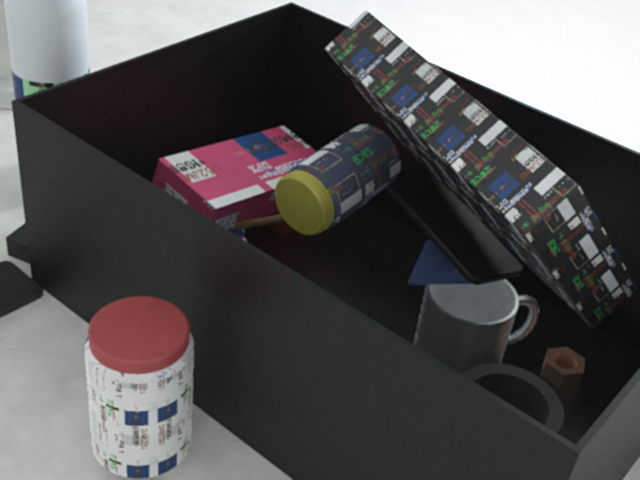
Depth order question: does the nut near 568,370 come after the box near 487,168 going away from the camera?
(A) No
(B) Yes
B
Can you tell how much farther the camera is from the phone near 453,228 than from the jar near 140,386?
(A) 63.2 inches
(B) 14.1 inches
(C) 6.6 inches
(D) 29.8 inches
C
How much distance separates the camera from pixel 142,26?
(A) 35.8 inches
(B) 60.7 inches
B
